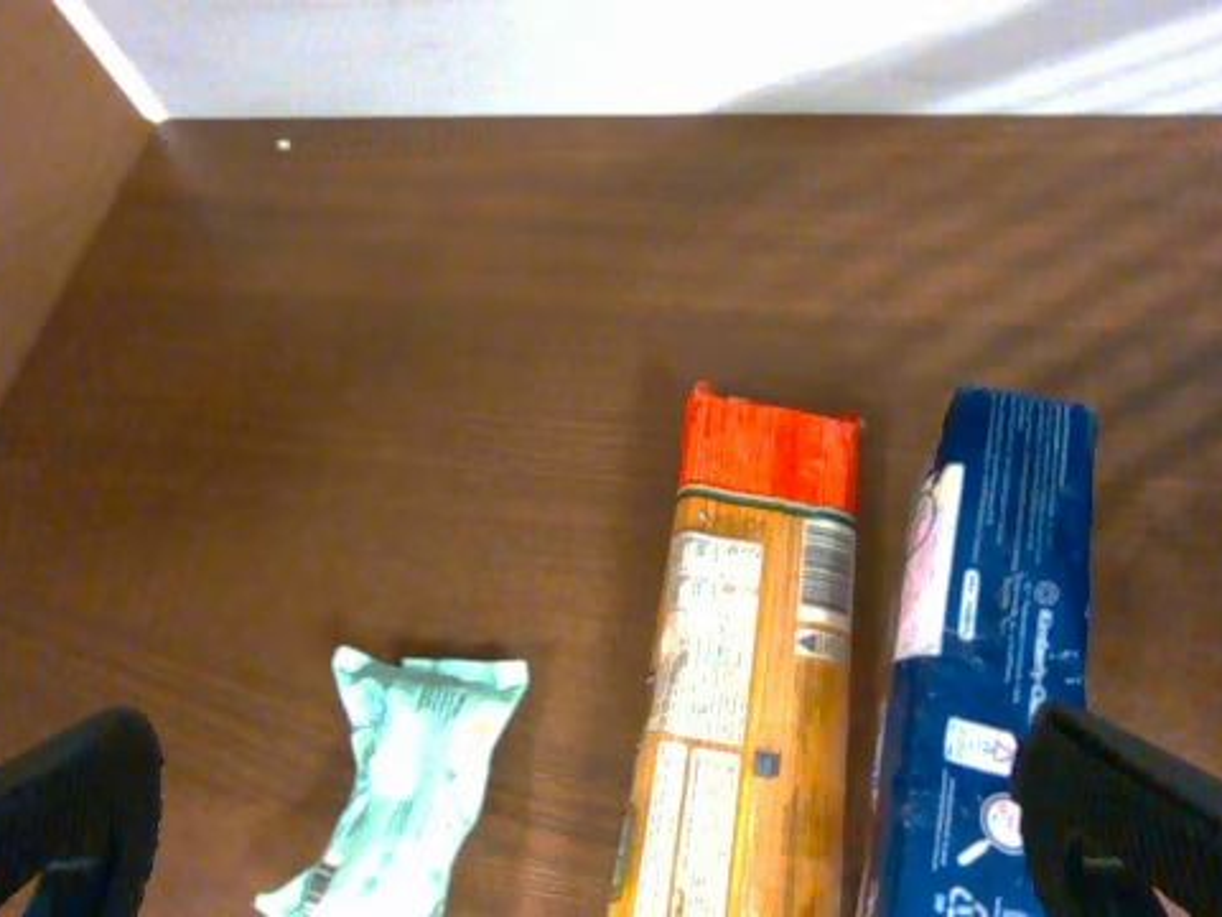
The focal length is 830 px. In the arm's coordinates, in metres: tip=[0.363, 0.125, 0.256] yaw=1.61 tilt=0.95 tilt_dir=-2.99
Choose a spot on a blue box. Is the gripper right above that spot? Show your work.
Blue box: pixel (991, 627)
Spot straight below the gripper: (714, 851)
Error right in the picture ≈ 0.100 m
Error up in the picture ≈ 0.067 m
Picture right, in the arm's axes = (cos(yaw), sin(yaw)) = (cos(1.61), sin(1.61)) = (-0.039, 0.999)
Picture up, in the arm's axes = (-sin(yaw), cos(yaw)) = (-0.999, -0.039)
Move = error right × picture right + error up × picture up = 0.100 × (-0.039, 0.999) + 0.067 × (-0.999, -0.039) = (-0.071, 0.097) m
New position = tip + move = (0.363, 0.125) + (-0.071, 0.097) = (0.292, 0.222) m
Distance to move = √((-0.071)² + 0.097²) = 0.120 m
Lined up (within 0.02 m)? 0.120 ≥ 0.02, so no
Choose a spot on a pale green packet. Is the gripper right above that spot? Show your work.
Pale green packet: pixel (426, 709)
Spot straight below the gripper: (714, 851)
Error right in the picture ≈ -0.114 m
Error up in the picture ≈ 0.053 m
Picture right, in the arm's axes = (cos(yaw), sin(yaw)) = (cos(1.61), sin(1.61)) = (-0.039, 0.999)
Picture up, in the arm's axes = (-sin(yaw), cos(yaw)) = (-0.999, -0.039)
Move = error right × picture right + error up × picture up = -0.114 × (-0.039, 0.999) + 0.053 × (-0.999, -0.039) = (-0.049, -0.116) m
New position = tip + move = (0.363, 0.125) + (-0.049, -0.116) = (0.314, 0.009) m
Distance to move = √((-0.049)² + (-0.116)²) = 0.126 m
Lined up (within 0.02 m)? 0.126 ≥ 0.02, so no
